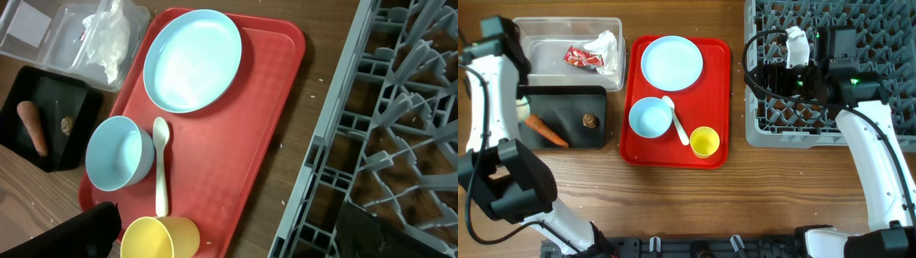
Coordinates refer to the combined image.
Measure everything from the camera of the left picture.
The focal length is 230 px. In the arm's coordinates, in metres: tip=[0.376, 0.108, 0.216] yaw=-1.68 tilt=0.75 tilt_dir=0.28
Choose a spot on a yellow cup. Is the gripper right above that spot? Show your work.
Yellow cup: at (161, 237)
Spot straight below the gripper: (285, 196)
Error right in the picture ~ -0.167 m
Error up in the picture ~ -0.056 m
Picture right, in the arm's axes = (cos(yaw), sin(yaw)) = (cos(-1.68), sin(-1.68)) = (-0.109, -0.994)
Picture up, in the arm's axes = (-sin(yaw), cos(yaw)) = (0.994, -0.109)
Move = error right * picture right + error up * picture up = -0.167 * (-0.109, -0.994) + (-0.056) * (0.994, -0.109) = (-0.037, 0.172) m
Goal = tip + move = (0.376, 0.108) + (-0.037, 0.172) = (0.339, 0.280) m
Distance to move = sqrt((-0.037)**2 + 0.172**2) = 0.176 m
Lined up (within 0.02 m)? 0.176 >= 0.02, so no
